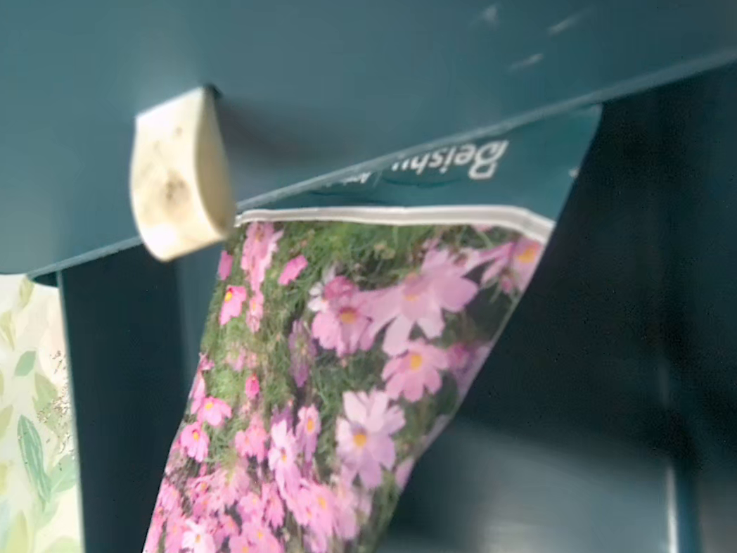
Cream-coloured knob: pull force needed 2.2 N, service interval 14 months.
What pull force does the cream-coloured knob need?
The cream-coloured knob needs a pull force of 2.2 N.
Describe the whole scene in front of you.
I see a dark teal piece with a flat panel across the top and a cream-coloured knob sticking out from it. Below the panel's edge is a packet printed with pink flowers among greenery, with dark areas on either side of it. At the left edge there is a pale surface with a green leaf pattern.
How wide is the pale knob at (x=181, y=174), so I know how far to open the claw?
That'd be about 15 mm.
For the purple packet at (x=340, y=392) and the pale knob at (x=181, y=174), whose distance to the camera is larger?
The purple packet sits farther back.
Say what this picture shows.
A packet covered in pink flowers sits under the edge of a dark teal panel that has a cream-coloured knob.
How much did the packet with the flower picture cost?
Can't tell from the photo.
